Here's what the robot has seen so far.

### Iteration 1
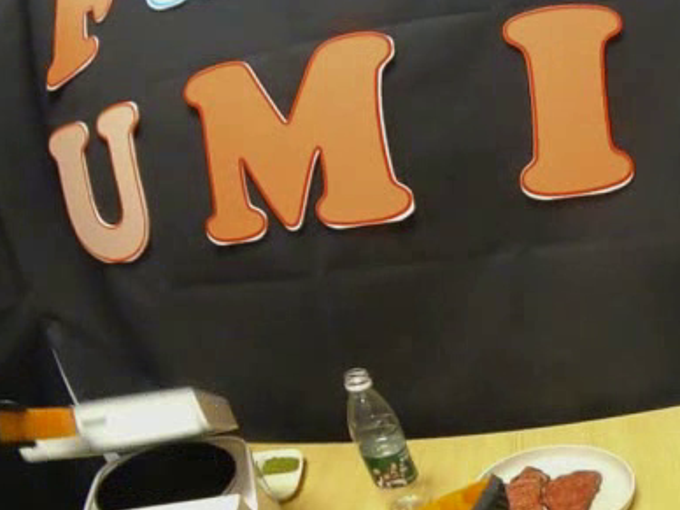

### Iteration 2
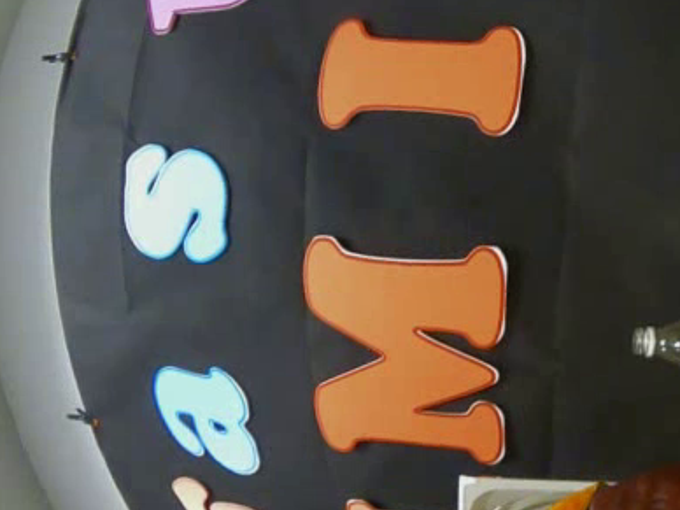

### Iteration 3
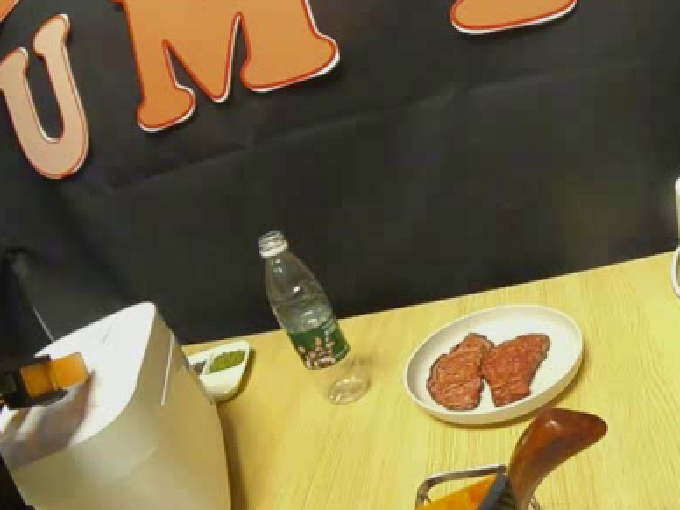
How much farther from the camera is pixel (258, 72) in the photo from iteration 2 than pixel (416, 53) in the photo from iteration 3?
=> 0.157 m
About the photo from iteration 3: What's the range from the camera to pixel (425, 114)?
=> Approx. 0.704 m
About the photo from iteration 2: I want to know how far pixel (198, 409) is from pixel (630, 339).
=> Approx. 0.739 m
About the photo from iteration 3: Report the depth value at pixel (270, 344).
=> Approx. 0.860 m
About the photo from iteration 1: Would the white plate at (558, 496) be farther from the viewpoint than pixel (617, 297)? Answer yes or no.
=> No
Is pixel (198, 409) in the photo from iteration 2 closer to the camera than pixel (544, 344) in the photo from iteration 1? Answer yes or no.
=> No
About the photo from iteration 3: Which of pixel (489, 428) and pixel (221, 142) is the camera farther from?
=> Pixel (221, 142)
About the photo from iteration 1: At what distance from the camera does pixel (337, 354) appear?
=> Approx. 0.886 m
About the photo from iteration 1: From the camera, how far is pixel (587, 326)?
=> Approx. 0.737 m
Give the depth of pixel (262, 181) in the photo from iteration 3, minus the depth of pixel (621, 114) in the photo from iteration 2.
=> 0.192 m
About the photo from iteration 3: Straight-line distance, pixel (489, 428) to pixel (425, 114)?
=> Approx. 0.441 m
